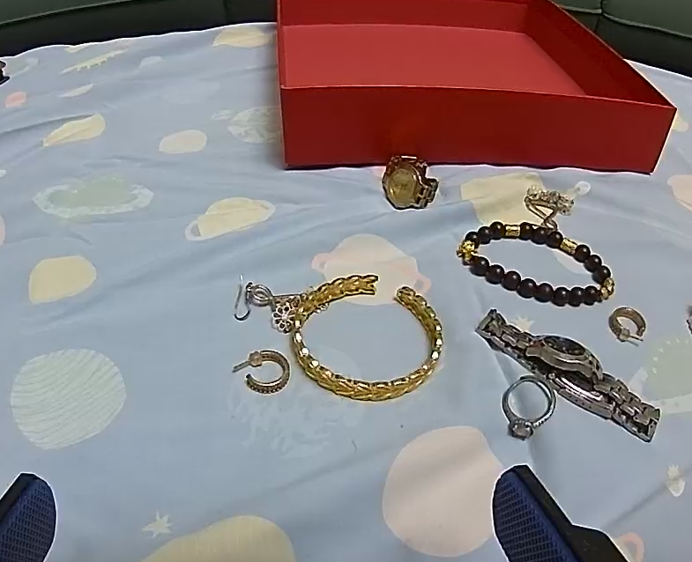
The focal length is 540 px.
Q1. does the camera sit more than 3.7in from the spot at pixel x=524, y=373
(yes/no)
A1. Yes

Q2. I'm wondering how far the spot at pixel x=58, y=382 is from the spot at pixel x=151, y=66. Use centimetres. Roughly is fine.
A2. Roughly 30cm.

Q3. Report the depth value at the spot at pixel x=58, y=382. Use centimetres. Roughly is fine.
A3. Maybe 19cm.

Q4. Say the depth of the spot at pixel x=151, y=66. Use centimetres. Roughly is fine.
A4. Its depth is about 40cm.

